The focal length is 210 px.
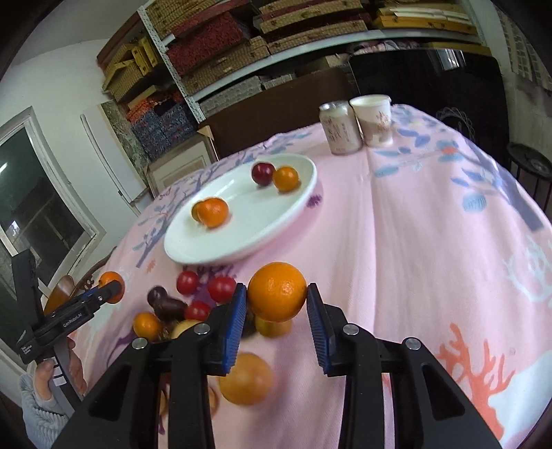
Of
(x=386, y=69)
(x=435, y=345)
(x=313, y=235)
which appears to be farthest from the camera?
(x=386, y=69)

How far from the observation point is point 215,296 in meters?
0.202

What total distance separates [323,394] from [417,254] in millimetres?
136

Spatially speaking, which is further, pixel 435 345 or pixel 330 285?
pixel 330 285

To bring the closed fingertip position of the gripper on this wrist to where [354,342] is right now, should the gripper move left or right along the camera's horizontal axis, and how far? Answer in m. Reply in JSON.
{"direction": "right", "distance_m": 0.026}

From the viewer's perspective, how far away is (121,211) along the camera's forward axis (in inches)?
47.30

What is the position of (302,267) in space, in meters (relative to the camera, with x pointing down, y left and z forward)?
(0.032, -0.024, 0.209)

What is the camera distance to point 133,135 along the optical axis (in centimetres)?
125.5

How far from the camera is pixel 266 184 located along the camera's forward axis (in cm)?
35.2

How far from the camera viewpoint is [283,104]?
965 mm

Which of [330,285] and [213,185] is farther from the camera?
[213,185]

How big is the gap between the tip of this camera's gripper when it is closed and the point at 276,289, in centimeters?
1.9

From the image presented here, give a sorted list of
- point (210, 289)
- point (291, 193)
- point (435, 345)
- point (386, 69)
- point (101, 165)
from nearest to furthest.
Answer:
point (435, 345)
point (210, 289)
point (291, 193)
point (386, 69)
point (101, 165)

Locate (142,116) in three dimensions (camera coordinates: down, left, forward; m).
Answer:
(-0.889, 1.005, 1.163)

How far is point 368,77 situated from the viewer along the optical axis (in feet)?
2.343

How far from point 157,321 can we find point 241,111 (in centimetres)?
114.2

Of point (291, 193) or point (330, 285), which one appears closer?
point (330, 285)

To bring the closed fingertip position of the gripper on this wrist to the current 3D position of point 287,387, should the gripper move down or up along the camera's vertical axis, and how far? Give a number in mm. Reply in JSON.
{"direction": "down", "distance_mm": 74}

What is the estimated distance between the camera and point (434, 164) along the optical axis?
21.7 centimetres

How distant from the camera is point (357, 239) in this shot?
0.202m

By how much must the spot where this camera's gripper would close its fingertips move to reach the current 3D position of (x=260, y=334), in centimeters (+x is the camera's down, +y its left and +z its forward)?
(4.9, 1.6, 4.2)

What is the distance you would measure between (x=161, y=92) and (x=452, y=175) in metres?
1.830

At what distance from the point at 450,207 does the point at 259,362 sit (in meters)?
0.226

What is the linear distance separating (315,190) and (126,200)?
4.877ft

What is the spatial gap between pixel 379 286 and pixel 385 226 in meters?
0.069

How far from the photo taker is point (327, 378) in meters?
0.121

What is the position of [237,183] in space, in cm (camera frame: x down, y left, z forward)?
(-10.2, 7.8, 40.0)
